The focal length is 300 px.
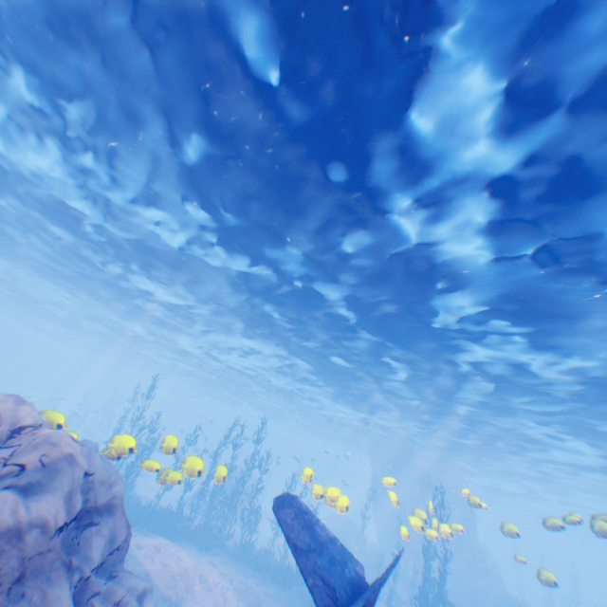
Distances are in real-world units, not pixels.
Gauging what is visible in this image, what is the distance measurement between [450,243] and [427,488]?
104 feet

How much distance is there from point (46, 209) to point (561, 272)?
23.5 meters

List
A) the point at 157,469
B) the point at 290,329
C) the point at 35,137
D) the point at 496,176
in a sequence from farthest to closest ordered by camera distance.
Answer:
the point at 290,329 → the point at 35,137 → the point at 157,469 → the point at 496,176

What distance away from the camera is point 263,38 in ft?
22.7

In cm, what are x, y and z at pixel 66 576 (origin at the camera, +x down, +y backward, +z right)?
(398, -443, -345)

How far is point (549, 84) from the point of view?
6.04 metres

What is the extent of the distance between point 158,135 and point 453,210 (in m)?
9.72

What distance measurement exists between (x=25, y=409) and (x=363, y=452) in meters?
52.1

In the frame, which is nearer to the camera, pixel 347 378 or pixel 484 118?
pixel 484 118

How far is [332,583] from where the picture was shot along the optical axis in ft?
20.1

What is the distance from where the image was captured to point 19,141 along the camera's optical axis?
1261 cm

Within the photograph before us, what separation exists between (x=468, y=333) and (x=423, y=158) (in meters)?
8.84

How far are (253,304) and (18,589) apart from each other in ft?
48.5

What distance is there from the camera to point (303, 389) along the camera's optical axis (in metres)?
30.0

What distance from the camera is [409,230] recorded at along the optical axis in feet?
33.0

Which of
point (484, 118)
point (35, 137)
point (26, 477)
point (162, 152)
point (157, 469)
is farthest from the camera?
point (35, 137)

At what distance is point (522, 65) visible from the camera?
19.5ft

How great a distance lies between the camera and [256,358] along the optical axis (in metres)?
26.6

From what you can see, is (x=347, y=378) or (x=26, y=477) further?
(x=347, y=378)

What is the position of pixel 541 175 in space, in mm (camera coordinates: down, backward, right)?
(-3129, -7445, 5828)

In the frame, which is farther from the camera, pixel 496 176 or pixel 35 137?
pixel 35 137

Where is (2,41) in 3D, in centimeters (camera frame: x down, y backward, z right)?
(-782, -905, -898)

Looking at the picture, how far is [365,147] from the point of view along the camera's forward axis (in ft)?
27.0
